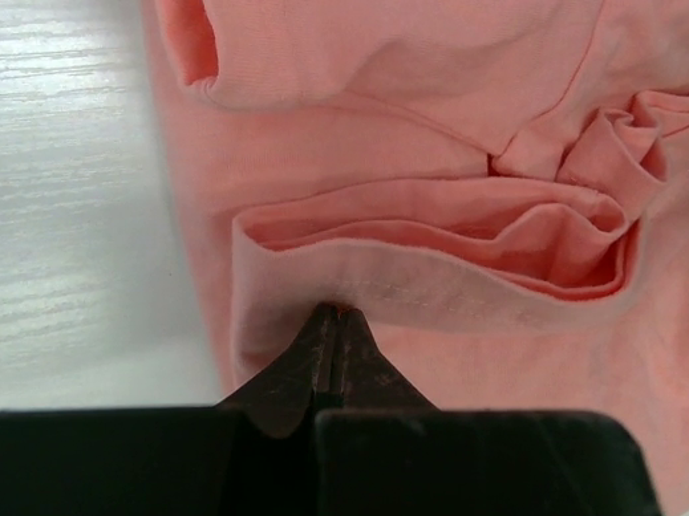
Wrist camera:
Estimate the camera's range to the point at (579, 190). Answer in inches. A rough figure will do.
6 inches
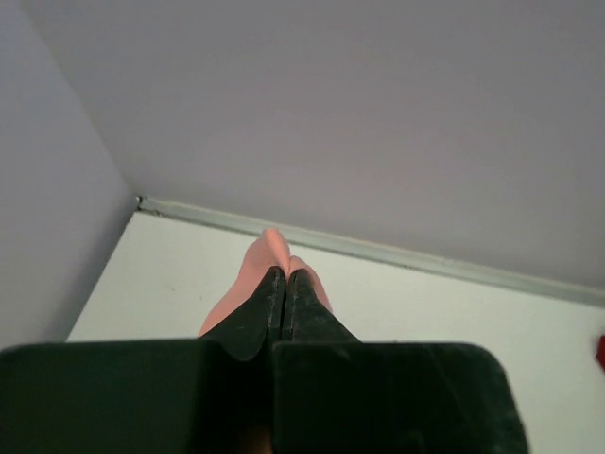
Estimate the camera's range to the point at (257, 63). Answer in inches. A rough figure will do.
17 inches
